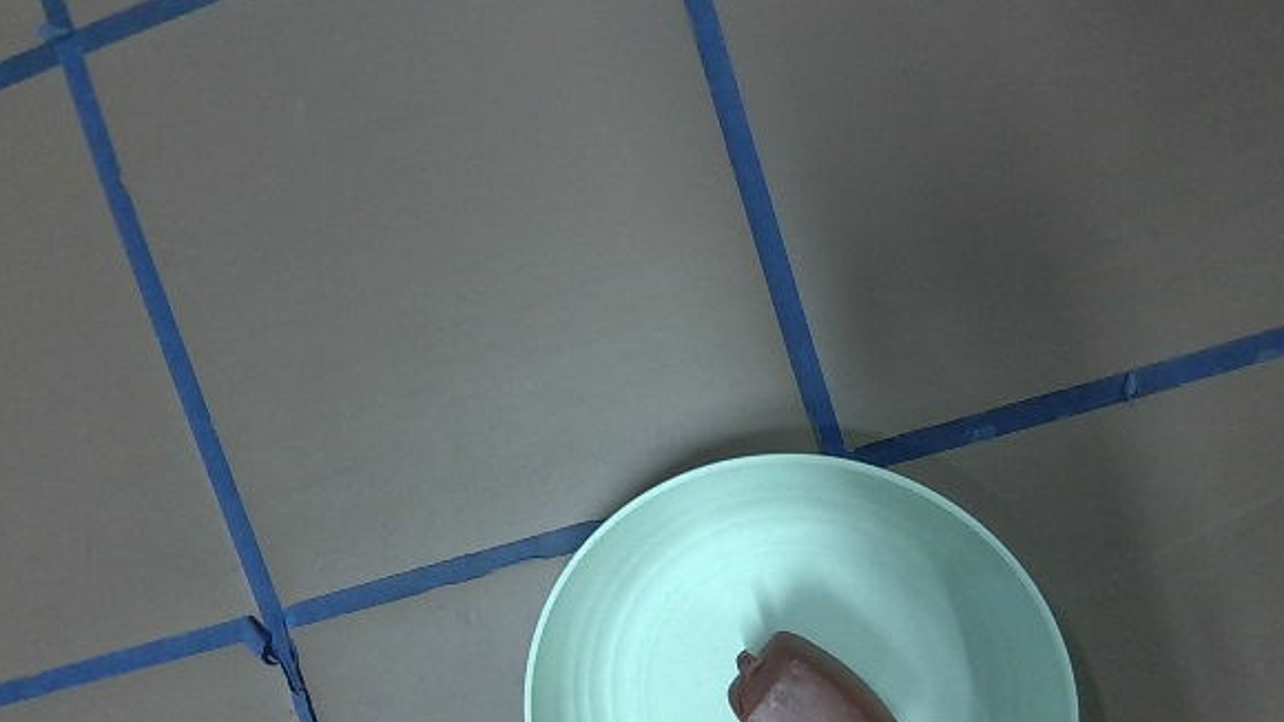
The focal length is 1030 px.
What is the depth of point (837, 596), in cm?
38.3
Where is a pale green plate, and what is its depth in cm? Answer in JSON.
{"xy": [842, 552], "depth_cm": 37.9}
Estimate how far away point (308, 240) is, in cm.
39.9
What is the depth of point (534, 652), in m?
0.378
